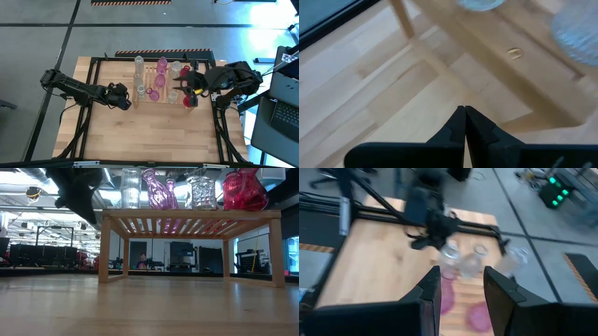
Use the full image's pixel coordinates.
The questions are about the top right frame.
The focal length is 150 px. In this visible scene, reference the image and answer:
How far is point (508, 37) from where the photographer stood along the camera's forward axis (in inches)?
4.24

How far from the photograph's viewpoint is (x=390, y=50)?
304 millimetres

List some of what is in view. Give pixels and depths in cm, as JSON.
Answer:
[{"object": "shelf", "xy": [504, 42], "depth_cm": 10.7}]

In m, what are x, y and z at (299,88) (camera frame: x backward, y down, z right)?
(-0.278, 0.006, -0.278)

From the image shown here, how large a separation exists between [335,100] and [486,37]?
0.288m

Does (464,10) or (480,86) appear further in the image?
(480,86)

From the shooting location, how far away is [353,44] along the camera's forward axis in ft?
1.020

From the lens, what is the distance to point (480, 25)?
4.41 inches

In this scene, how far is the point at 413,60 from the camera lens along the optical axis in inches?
11.66

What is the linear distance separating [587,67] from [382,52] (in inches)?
12.20

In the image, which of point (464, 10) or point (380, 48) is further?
point (380, 48)

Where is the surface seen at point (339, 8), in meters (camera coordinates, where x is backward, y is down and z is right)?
(-0.329, -0.169, -0.242)

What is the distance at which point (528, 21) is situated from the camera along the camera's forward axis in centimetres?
11.1

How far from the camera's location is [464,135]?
0.065 metres

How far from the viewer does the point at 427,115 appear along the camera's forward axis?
259 mm

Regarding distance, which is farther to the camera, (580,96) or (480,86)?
(480,86)

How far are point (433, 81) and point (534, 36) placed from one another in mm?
198

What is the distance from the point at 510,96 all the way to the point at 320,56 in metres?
0.379
